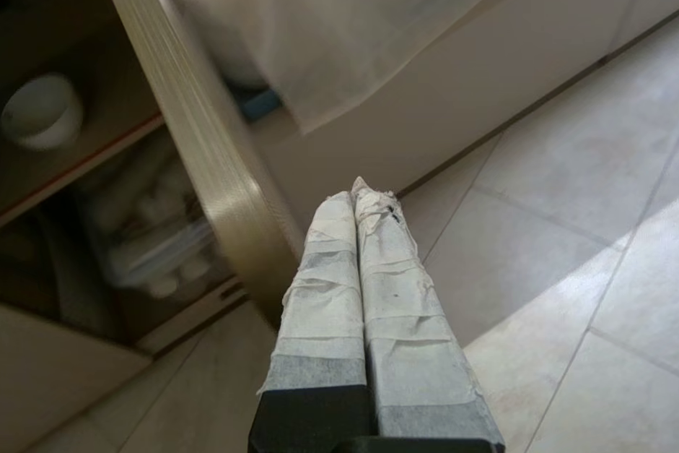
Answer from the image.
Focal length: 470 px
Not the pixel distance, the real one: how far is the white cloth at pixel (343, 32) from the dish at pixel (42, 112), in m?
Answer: 0.468 meters
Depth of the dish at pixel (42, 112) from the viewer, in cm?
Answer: 69.9 centimeters
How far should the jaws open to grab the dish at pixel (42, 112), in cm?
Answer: 12.0 centimeters
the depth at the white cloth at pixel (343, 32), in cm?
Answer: 65.5 centimeters
